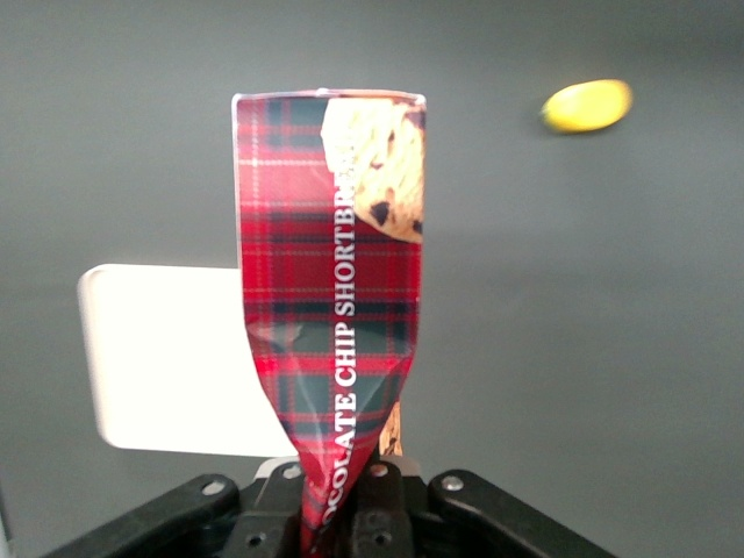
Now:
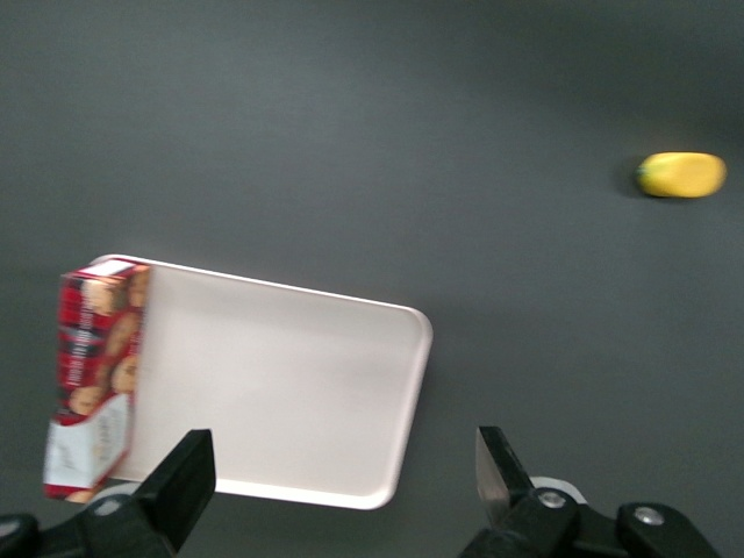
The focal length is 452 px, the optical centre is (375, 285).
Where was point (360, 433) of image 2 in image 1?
hidden
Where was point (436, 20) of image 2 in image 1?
[274, 23]
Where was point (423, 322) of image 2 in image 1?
hidden
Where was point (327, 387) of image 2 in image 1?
[245, 359]
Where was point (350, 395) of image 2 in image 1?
hidden
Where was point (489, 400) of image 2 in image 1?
hidden
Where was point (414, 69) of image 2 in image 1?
[263, 71]
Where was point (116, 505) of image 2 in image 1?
on the gripper
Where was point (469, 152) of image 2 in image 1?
hidden
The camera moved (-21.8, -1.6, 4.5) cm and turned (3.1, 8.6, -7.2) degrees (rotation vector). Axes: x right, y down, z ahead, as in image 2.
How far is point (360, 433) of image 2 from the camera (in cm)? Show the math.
In image 1: hidden, so can't triangulate
Depth by eye ≈ 53.1 cm
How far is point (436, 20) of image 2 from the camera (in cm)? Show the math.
In image 1: (274, 23)
Lens distortion: small
With the camera's turn undone = (274, 23) rotated by (-3.1, -8.6, 7.2) degrees = (237, 30)
Shift in x = 237 - 436 = -199 px
Pixels from centre = 237 - 375 = -138 px
Depth = (focal length * move right - pixels from centre * move ahead) / shift = (452 * (-21.8) - (-138) * 4.5) / (-199) = (-9853.6 - (-621)) / (-199) = -9232.6 / (-199) = 46.4 cm
